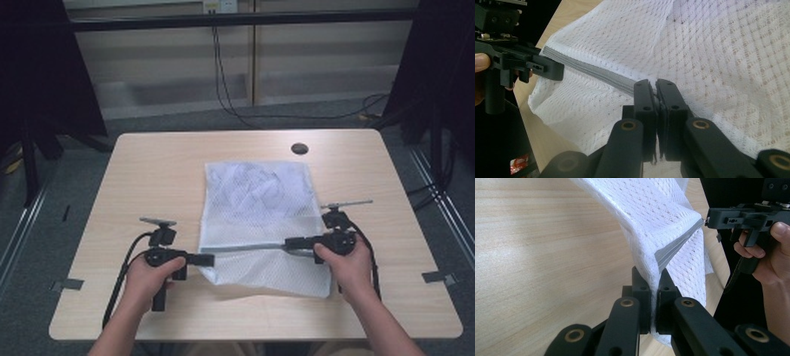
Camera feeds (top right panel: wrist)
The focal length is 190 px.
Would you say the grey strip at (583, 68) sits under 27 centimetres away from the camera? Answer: Yes.
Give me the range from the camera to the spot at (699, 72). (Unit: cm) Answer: Roughly 13.6 centimetres from the viewpoint.
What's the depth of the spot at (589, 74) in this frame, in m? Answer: 0.174 metres.
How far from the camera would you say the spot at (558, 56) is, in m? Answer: Approximately 0.192 metres.
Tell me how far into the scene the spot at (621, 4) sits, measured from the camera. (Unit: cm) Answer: Depth: 22.6 centimetres.
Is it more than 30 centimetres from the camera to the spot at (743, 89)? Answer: No.
